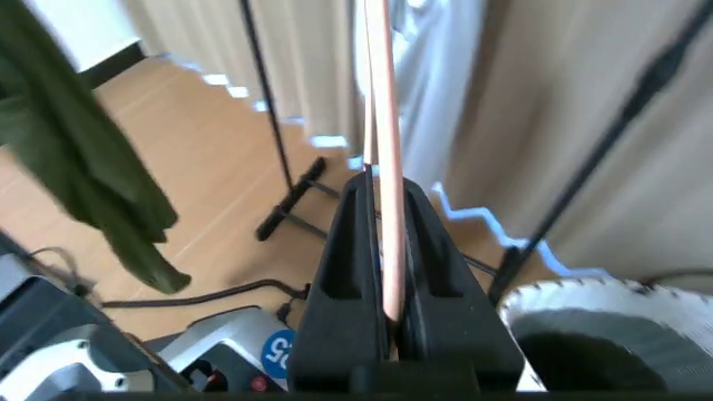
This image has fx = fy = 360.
In this image, the depth of the spot at pixel 282,290 is roughly 1.11 m.
The spot at pixel 44,209 has a depth from the camera of 1.30 m.
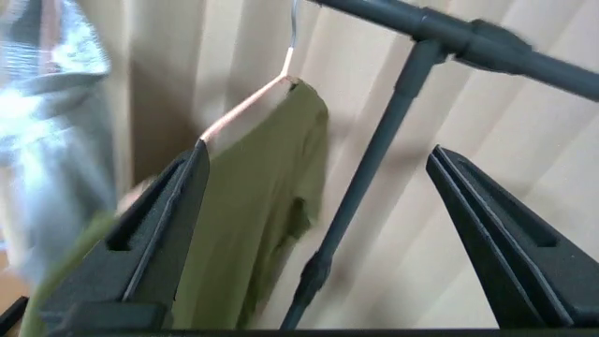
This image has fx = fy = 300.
In this image, the depth of the spot at pixel 339,315 is roughly 0.83 m.
The spot at pixel 357,84 has a depth from the camera of 0.48 m.
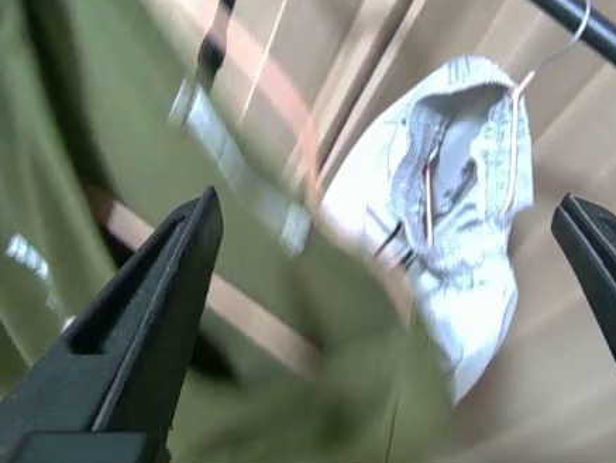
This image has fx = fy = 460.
In this image, the depth of the spot at pixel 487,332 is roughly 0.31 m.
The spot at pixel 386,88 has a depth from the camera of 0.70 m.
